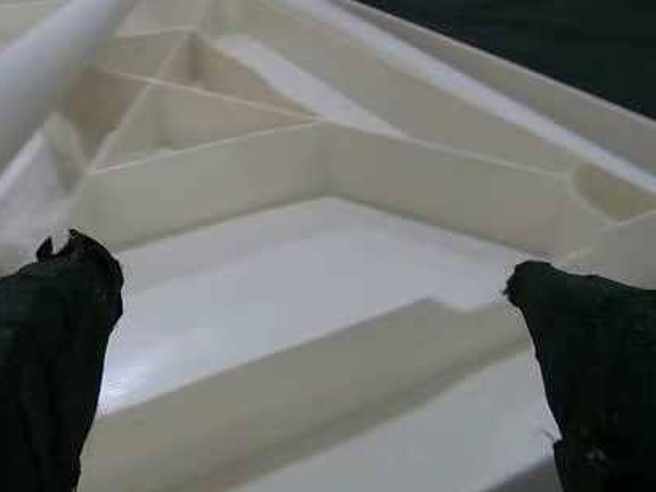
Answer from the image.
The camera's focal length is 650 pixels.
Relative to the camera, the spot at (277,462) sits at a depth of 0.149 m.
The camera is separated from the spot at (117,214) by 0.228 m.
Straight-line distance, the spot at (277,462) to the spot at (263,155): 0.128 m.
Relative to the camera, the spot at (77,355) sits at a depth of 0.084 m.
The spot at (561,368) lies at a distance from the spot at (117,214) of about 0.175 m.
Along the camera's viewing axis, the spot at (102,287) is 0.095 m out.
